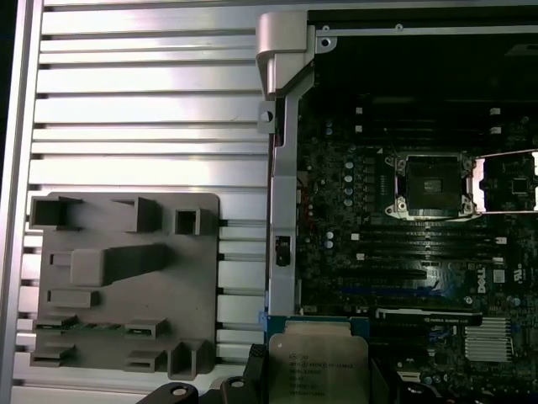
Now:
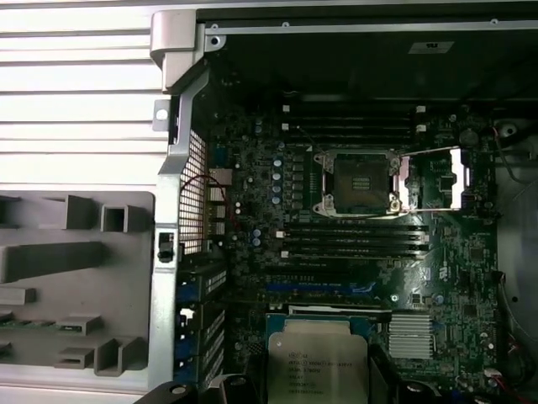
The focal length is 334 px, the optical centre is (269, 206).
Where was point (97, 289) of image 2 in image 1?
[161, 291]
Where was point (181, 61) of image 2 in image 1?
[292, 62]
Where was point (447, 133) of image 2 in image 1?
[519, 135]
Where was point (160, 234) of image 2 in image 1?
[277, 237]
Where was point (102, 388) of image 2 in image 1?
hidden
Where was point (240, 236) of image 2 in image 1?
[312, 239]
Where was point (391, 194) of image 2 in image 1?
[463, 196]
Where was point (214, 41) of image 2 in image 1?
[325, 43]
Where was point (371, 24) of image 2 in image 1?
[488, 26]
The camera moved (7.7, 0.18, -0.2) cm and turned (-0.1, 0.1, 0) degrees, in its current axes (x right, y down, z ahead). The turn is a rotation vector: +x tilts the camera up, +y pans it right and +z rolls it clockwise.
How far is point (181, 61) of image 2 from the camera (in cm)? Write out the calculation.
In image 1: (292, 62)
Lens distortion: small
Without the rotation = (292, 62) rotated by (0.1, -0.1, 0) degrees = (291, 61)
Parallax in x = 291 - 181 = 110 px
Pixels from centre = 291 - 269 = 22 px
Depth = (focal length * move right - pixels from centre * move ahead) / parallax = (334 * 7.7 - 22 * (-0.2)) / 110 = (2571.8 - (-4.4)) / 110 = 2576.2 / 110 = 23.4 cm
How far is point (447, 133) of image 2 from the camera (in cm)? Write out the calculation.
In image 1: (519, 135)
Lens distortion: small
Without the rotation = (519, 135) rotated by (0.1, -0.1, 0) degrees = (518, 134)
Parallax in x = 518 - 447 = 71 px
Pixels from centre = 518 - 269 = 249 px
Depth = (focal length * move right - pixels from centre * move ahead) / parallax = (334 * 7.7 - 249 * (-0.2)) / 71 = (2571.8 - (-49.8)) / 71 = 2621.6 / 71 = 36.9 cm
